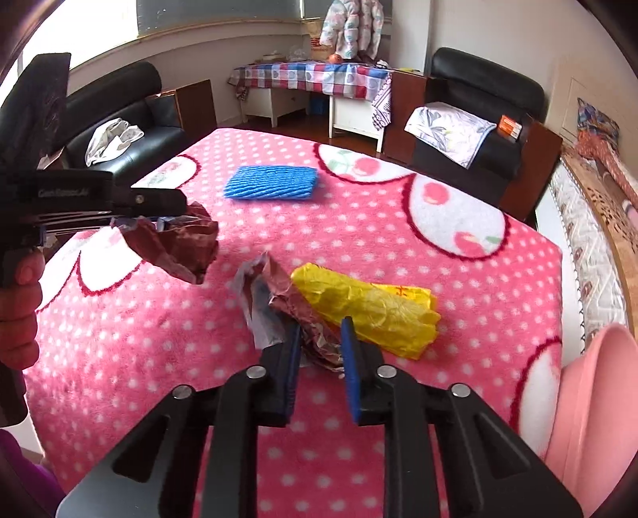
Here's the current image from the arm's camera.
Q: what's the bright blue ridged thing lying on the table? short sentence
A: It looks like a folded blue cloth or a sponge.
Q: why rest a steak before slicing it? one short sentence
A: Resting helps the meat hold on to its juices when you cut it.
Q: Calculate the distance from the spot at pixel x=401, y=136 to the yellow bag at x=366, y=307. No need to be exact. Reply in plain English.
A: Best guess: 132 centimetres.
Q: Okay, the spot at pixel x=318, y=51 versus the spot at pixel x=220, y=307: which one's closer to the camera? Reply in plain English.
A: I'd say the spot at pixel x=220, y=307.
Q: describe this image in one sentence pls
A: A robot gripper's view of a table with a pink polka-dot cover holding crumpled wrappers and a blue item, with another gripper at the left and black armchairs behind.
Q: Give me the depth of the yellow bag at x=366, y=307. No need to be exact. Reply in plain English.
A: The yellow bag at x=366, y=307 sits about 13 centimetres away.
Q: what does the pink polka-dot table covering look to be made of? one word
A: Fabric
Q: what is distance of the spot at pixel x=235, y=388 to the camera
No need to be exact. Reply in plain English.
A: Roughly 7 centimetres from the viewpoint.
